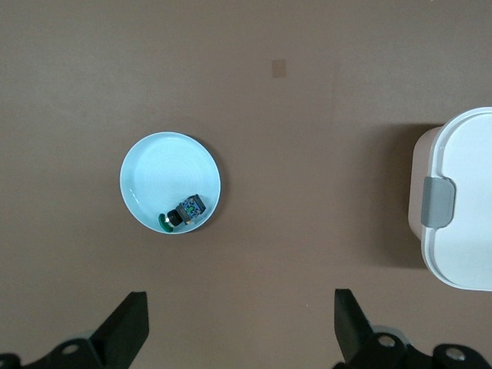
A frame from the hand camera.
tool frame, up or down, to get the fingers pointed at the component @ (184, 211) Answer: down
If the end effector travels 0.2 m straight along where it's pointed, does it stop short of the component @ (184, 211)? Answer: yes
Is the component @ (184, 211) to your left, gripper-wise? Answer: yes
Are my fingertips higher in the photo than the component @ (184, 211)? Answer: no
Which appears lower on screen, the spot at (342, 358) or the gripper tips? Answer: the spot at (342, 358)
